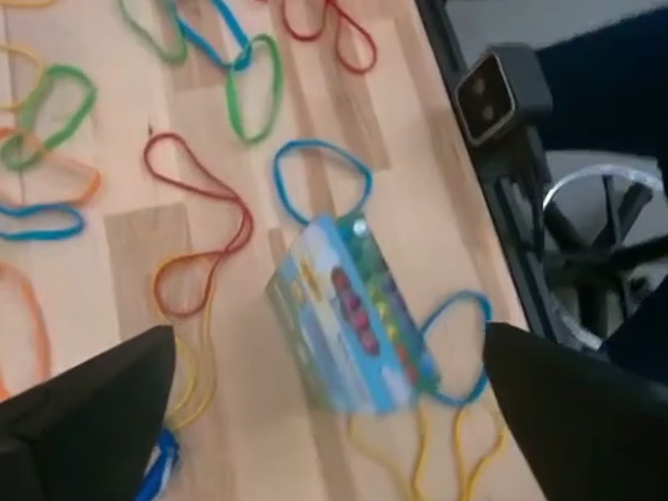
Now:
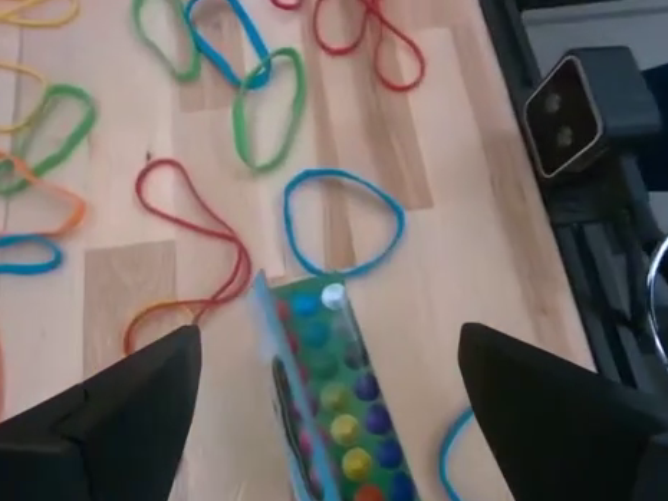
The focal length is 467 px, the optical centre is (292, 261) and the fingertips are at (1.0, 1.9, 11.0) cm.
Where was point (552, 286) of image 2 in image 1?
[482, 228]
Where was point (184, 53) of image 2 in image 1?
[170, 37]
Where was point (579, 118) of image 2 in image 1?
[498, 98]
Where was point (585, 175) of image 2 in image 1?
[502, 142]
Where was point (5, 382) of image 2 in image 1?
[49, 336]
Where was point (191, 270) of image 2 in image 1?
[202, 227]
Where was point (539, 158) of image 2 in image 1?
[468, 129]
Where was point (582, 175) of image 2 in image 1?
[500, 142]
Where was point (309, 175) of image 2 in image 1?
[293, 145]
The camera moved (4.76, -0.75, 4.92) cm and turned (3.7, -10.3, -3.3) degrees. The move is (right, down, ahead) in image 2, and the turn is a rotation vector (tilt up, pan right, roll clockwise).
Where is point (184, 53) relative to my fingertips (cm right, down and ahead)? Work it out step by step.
Match in image 1: (170, 37)
Lens distortion: small
Corrected for the turn = (170, 37) rotated by (-3.7, 10.3, 3.3) degrees = (270, 75)
Disparity in x = 270 - 184 = 86 px
Pixels from centre = 270 - 292 = -22 px
Depth = (focal length · move right - pixels from centre · move ahead) / disparity = (467 · 4.76 - (-22) · 4.92) / 86 = (2222.92 - (-108.24)) / 86 = 2331.16 / 86 = 27.1 cm
Right of the camera = (x - centre x) · depth / focal length = (184 - 292) · 27.1 / 467 = -6.3 cm
Down from the camera = (y - centre y) · depth / focal length = (53 - 261) · 27.1 / 467 = -12.1 cm
Offset = (right, down, depth) - fingertips = (-6.3, -12.1, 27.1) - (1.0, 1.9, 11.0) = (-7.3, -14.0, 16.1) cm
Is that point where the fingertips would close? no
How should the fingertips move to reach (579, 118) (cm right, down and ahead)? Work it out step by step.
Match in image 1: (498, 98)
Lens distortion: small
Corrected for the turn = (498, 98) rotated by (-3.7, 10.3, 3.3) degrees = (612, 132)
Disparity in x = 612 - 579 = 33 px
Pixels from centre = 612 - 292 = 320 px
Depth = (focal length · move right - pixels from centre · move ahead) / disparity = (467 · 4.76 - 320 · 4.92) / 33 = (2222.92 - 1574.4) / 33 = 648.52 / 33 = 19.7 cm
Right of the camera = (x - centre x) · depth / focal length = (579 - 292) · 19.7 / 467 = 12.1 cm
Down from the camera = (y - centre y) · depth / focal length = (118 - 261) · 19.7 / 467 = -6.0 cm
Offset = (right, down, depth) - fingertips = (12.1, -6.0, 19.7) - (1.0, 1.9, 11.0) = (11.1, -7.9, 8.7) cm
Is that point where the fingertips would close? no
